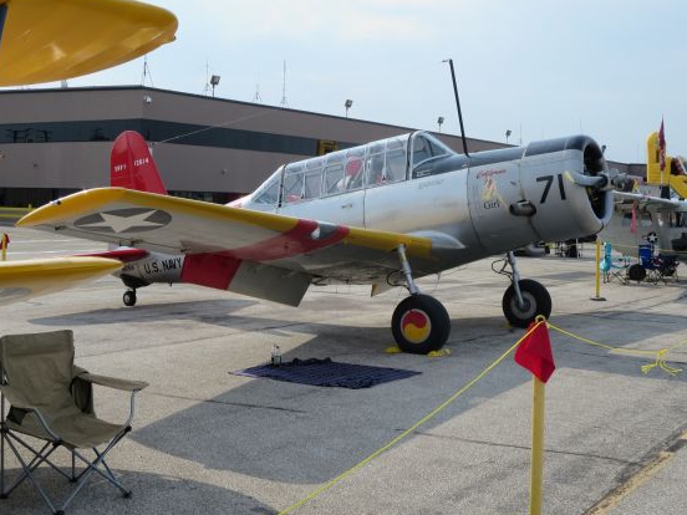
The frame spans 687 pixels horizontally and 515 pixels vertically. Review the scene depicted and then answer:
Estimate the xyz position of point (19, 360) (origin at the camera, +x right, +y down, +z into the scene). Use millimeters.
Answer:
(-1925, 609, 4338)

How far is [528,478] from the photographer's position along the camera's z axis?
14.2 ft

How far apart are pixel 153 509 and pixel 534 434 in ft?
6.49

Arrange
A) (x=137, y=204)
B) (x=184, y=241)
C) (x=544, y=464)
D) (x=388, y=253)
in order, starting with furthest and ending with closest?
(x=388, y=253)
(x=184, y=241)
(x=137, y=204)
(x=544, y=464)

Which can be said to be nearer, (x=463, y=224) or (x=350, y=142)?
(x=463, y=224)

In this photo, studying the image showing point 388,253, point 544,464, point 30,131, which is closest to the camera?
point 544,464

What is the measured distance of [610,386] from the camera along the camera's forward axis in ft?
22.4

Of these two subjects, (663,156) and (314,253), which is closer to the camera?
(314,253)

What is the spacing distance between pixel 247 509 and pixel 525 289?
25.3 feet

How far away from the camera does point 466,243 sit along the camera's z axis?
31.1 feet

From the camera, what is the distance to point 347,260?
9042 millimetres

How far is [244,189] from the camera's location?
45.2 meters

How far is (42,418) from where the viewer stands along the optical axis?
387cm

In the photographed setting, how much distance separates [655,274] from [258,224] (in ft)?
51.2

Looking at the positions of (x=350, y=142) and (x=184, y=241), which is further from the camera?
(x=350, y=142)

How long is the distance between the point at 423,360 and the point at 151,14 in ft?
16.3

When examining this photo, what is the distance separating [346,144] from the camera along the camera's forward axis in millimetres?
50233

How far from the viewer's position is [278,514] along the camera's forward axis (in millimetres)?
3769

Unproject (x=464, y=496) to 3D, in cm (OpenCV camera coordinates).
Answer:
(66, 131, 403)

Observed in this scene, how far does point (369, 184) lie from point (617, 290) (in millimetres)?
9604

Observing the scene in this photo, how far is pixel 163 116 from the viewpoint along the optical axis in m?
41.8

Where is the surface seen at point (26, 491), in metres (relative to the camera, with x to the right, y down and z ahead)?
(-1.77, 1.31, 4.08)

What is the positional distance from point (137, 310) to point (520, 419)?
27.2 feet
